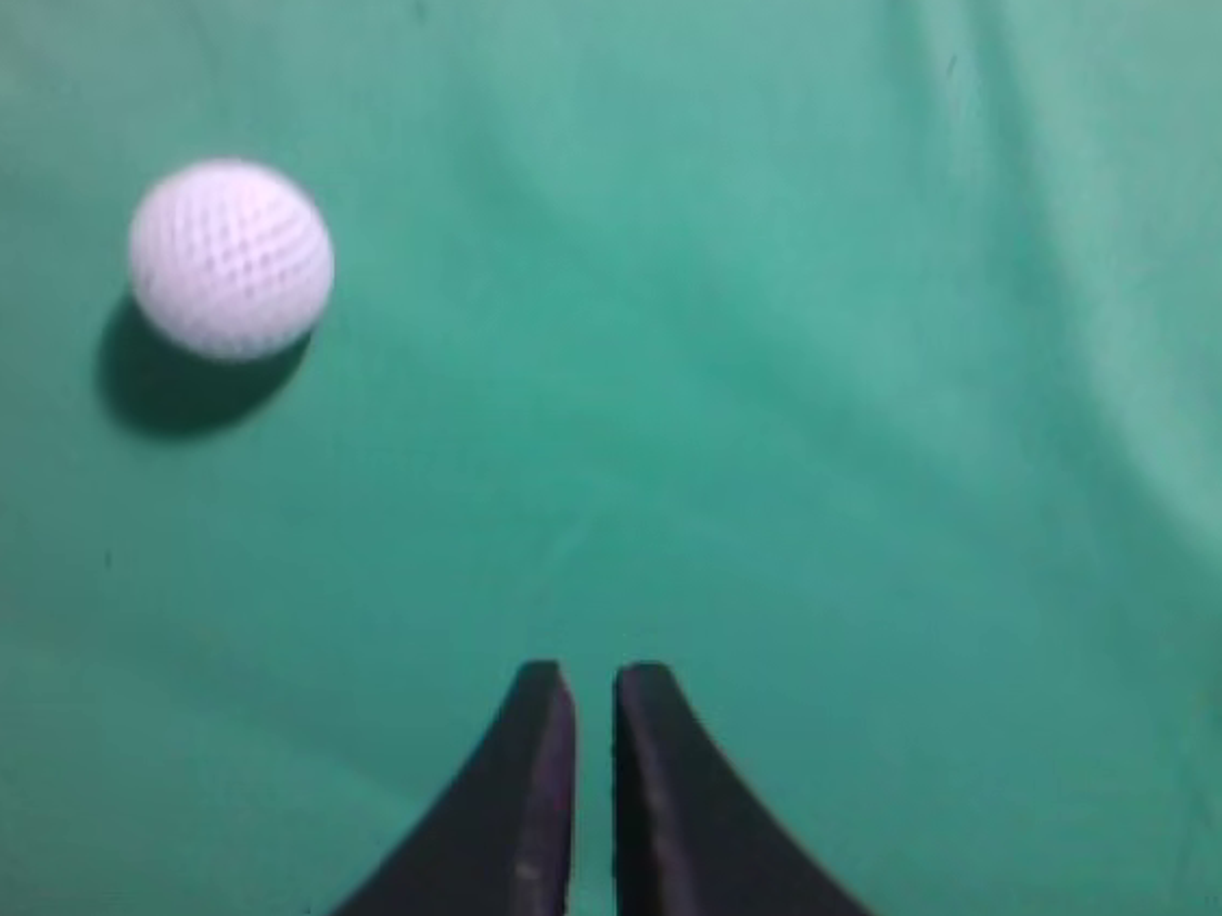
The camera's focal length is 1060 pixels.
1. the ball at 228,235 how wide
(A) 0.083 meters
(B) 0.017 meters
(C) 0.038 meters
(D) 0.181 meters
C
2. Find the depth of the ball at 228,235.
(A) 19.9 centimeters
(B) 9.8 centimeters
A
